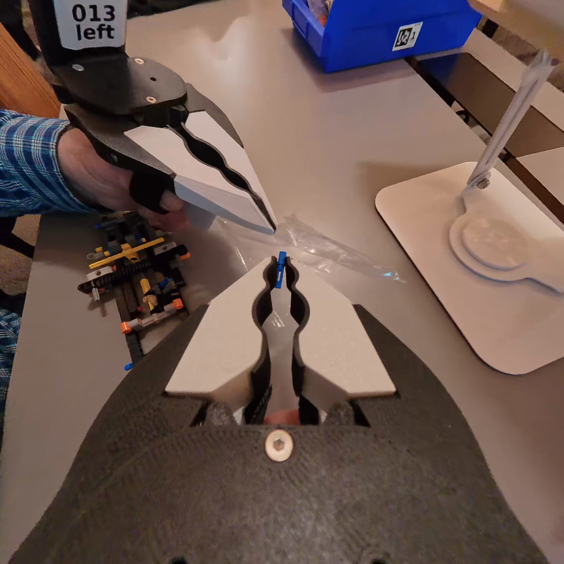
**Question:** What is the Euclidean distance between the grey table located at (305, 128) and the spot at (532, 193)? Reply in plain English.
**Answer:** My estimate is 11.7 inches.

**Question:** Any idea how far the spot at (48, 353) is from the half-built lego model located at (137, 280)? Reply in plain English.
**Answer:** approx 3.9 inches

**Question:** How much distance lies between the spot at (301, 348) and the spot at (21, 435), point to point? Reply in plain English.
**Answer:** 10.7 inches

